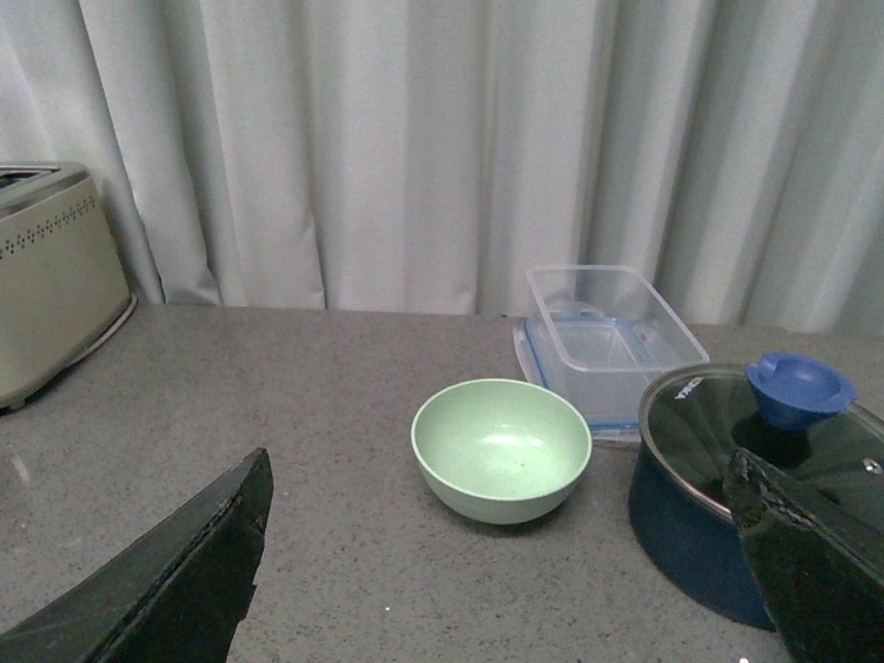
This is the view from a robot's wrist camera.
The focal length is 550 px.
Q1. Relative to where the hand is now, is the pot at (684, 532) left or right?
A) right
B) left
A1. A

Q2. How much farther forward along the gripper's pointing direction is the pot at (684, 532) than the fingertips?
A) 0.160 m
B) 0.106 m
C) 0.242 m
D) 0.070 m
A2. A

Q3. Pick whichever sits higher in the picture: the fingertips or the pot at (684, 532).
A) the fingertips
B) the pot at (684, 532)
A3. A

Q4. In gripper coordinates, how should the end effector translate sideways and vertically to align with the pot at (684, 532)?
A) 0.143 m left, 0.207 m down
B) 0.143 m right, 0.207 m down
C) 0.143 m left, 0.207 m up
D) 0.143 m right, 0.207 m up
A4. B

